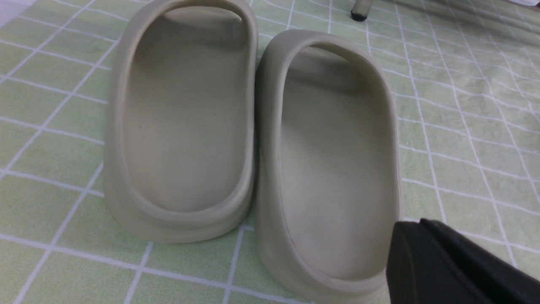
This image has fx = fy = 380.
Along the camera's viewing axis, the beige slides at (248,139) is 23.6 cm out.
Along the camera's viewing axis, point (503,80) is 46.0 cm out.
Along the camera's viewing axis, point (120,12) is 37.1 cm out.
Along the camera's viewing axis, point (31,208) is 21.3 cm out.
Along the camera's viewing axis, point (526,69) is 49.9 cm out.
